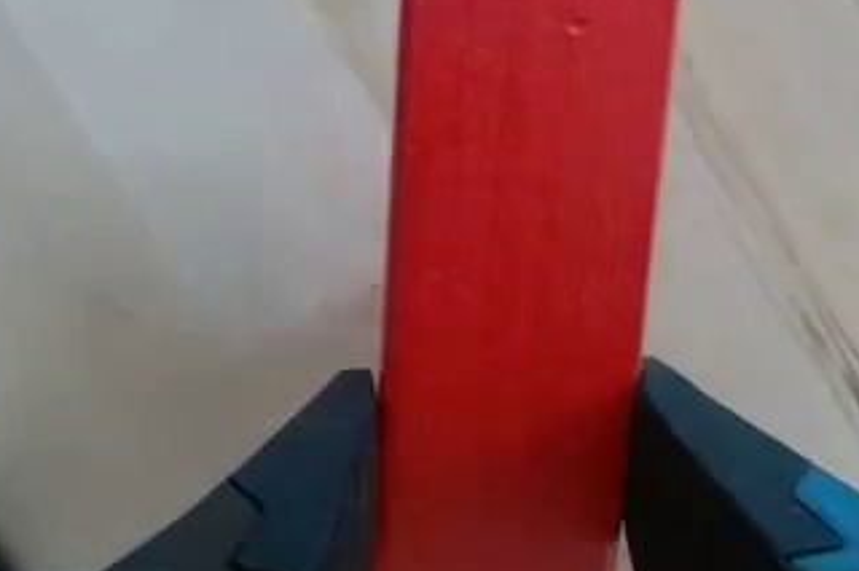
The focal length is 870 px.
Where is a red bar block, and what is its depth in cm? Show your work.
Position in the image: (527, 280)
Endpoints: (381, 346), (641, 362)
Size in pixels = √((641 − 381)² + (362 − 346)²) = 260 px
True size ≈ 2.8 cm
Distance = focal length × true size ÷ size in pixels = 870 × 2.8 ÷ 260 = 9.4 cm
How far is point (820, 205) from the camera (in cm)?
13.8
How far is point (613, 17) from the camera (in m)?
0.089
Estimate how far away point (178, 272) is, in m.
0.143
